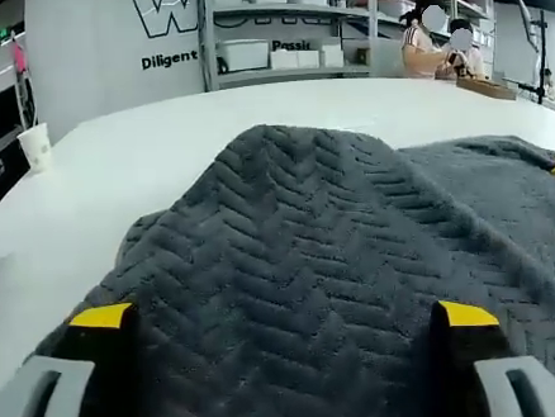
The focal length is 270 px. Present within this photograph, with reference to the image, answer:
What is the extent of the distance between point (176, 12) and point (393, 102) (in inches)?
91.50

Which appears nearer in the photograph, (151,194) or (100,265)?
(100,265)

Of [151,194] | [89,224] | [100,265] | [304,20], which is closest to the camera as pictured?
[100,265]

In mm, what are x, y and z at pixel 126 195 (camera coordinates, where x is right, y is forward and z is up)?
(-168, 263, 12)

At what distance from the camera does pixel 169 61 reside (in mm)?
2073

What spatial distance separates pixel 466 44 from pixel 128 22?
2908 mm

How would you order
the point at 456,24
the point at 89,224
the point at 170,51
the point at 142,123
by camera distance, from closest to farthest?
the point at 89,224 → the point at 142,123 → the point at 456,24 → the point at 170,51

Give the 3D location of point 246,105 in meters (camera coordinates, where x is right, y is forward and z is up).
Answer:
(-0.073, 0.591, 0.238)

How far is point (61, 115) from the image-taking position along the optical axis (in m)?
1.745

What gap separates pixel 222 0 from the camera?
5.258 feet

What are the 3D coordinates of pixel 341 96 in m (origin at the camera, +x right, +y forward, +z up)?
(0.167, 0.641, 0.288)

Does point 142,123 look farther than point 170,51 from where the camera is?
No

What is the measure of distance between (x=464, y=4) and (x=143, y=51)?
406.1cm

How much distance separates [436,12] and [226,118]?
161.3cm

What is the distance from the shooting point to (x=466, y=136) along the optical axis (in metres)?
0.378

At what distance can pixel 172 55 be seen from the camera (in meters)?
2.056

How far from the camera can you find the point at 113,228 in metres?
0.213

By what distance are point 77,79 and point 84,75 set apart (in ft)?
0.231

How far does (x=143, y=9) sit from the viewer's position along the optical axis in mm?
1703

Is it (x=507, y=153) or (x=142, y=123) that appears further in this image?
(x=142, y=123)

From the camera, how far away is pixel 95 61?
67.78 inches

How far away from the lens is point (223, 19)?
2045mm

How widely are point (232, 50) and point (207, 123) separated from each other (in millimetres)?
1832
